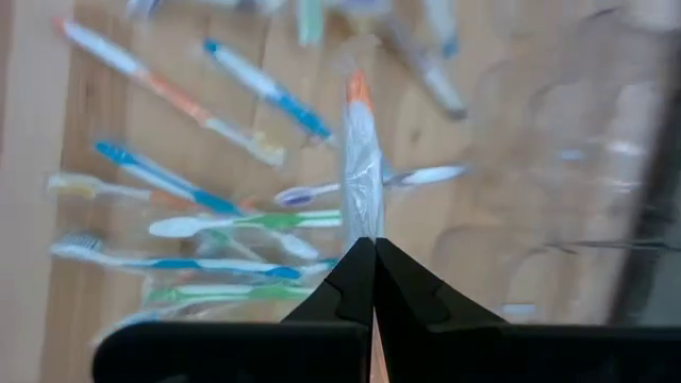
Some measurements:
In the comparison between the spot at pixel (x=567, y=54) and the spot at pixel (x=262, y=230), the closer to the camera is the spot at pixel (x=262, y=230).
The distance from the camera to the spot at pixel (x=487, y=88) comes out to thirty-three centimetres.
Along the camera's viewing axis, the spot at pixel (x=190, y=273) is twenty-nine centimetres out.
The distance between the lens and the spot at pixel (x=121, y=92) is twenty-six centimetres.
